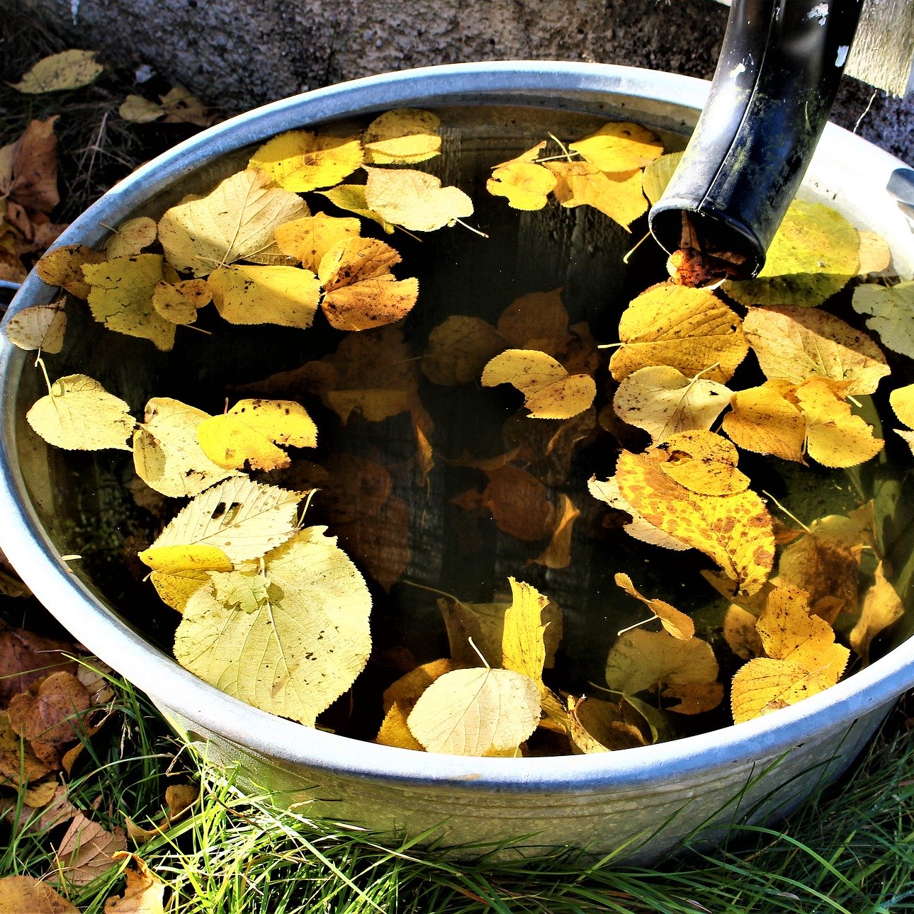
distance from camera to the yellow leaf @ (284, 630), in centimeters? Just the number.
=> 78.1
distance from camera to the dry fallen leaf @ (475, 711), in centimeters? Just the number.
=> 76.7
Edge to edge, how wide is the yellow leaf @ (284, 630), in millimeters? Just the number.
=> 100
